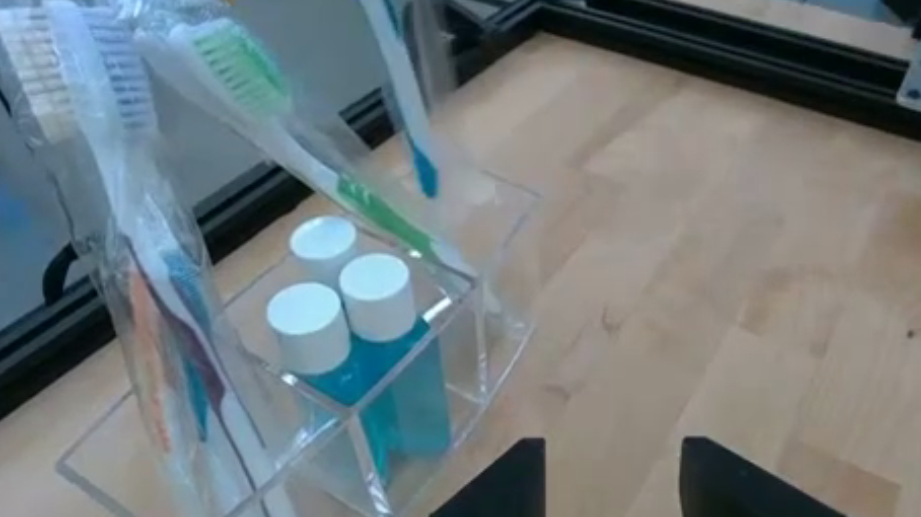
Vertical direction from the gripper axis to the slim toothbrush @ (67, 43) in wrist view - Up.
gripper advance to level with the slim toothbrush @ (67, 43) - 5.7 cm.
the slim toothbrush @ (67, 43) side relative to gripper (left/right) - Left.
